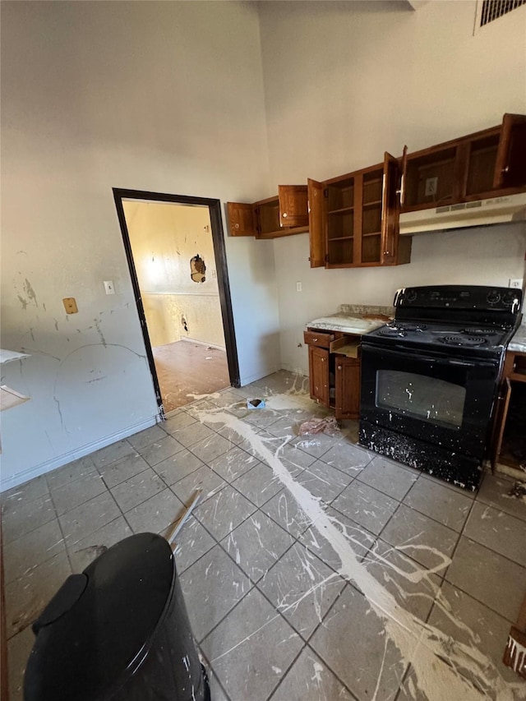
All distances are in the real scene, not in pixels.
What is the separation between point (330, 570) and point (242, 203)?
322 cm

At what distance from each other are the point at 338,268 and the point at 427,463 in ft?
5.78

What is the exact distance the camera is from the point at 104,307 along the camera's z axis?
2.43 meters

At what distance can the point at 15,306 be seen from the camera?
6.72 feet

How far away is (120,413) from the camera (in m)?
2.65

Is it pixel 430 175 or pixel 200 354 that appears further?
pixel 200 354

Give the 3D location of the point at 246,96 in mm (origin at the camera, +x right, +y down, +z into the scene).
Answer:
(-167, -2644, 3047)

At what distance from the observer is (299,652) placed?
1127mm

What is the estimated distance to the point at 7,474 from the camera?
215 centimetres

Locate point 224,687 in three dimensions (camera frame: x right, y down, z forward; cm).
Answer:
(-14, 121, 105)

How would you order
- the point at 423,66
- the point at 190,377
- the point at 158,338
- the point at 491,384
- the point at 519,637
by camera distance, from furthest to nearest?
the point at 158,338, the point at 190,377, the point at 423,66, the point at 491,384, the point at 519,637

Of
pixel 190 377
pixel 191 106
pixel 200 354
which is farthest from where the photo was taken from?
pixel 200 354

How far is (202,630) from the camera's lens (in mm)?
1219

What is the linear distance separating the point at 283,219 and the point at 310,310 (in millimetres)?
1075

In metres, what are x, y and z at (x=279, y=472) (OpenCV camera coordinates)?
(0.12, 0.86, 2.06)

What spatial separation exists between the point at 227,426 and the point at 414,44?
10.8 ft

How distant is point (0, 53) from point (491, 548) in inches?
158

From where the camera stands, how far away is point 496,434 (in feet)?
5.98

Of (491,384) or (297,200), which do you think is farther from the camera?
(297,200)

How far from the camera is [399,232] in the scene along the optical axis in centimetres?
212

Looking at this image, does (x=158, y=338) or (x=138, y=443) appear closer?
(x=138, y=443)

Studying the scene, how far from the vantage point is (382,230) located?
7.06 feet

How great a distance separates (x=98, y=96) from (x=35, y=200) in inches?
37.1
